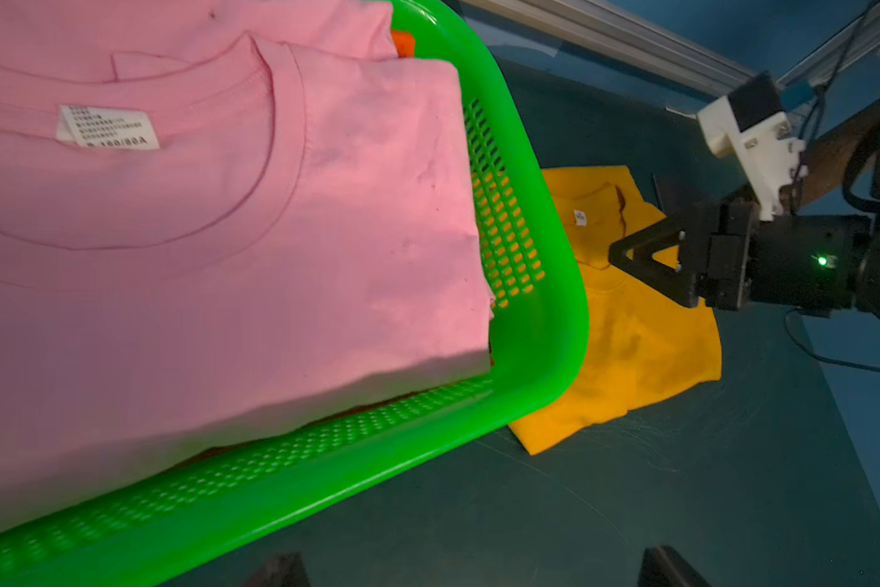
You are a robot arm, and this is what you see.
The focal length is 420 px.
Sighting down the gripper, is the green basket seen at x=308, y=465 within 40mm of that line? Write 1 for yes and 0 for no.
0
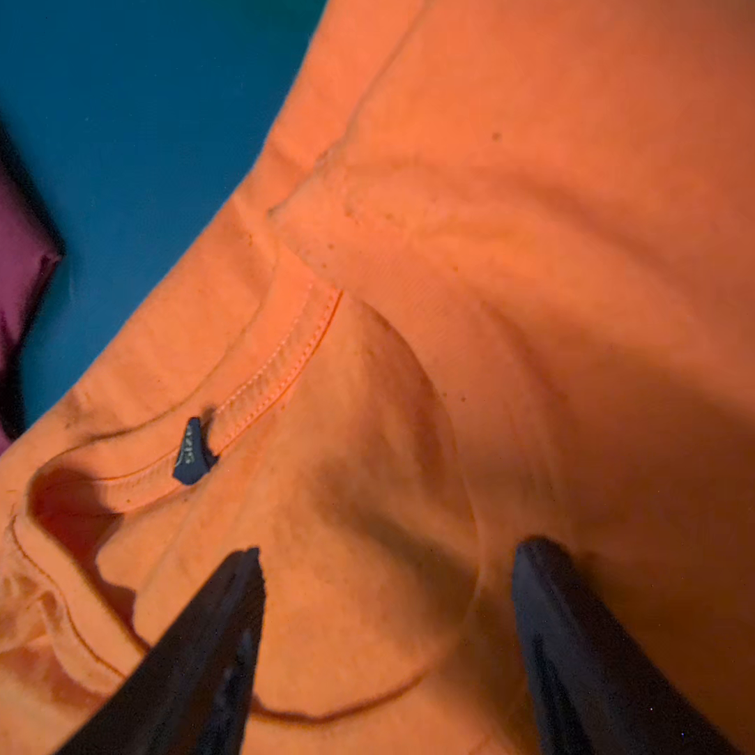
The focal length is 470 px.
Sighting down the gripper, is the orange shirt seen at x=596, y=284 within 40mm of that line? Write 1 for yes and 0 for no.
0
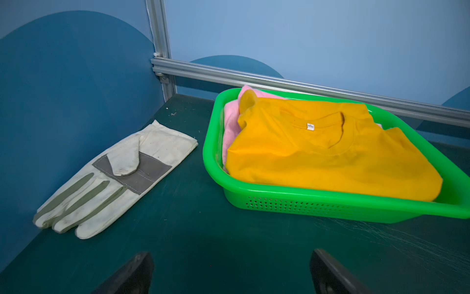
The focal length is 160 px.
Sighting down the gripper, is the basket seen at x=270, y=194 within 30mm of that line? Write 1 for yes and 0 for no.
0
